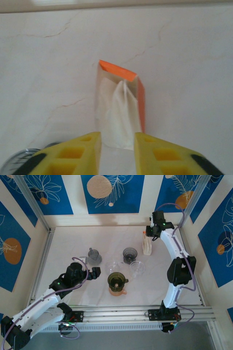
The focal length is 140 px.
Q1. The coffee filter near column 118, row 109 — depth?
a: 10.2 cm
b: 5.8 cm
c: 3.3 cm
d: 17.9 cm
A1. d

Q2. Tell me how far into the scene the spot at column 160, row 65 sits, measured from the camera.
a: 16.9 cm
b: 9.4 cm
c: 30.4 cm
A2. c

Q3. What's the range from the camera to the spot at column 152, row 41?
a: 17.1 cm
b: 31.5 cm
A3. b

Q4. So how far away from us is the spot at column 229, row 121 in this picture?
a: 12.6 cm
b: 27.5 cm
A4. b

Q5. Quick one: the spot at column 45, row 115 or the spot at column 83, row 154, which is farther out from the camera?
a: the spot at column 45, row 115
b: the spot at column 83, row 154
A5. a

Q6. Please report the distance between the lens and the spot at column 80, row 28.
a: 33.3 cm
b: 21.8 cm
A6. a

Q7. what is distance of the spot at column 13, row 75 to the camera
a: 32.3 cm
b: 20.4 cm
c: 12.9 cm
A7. a

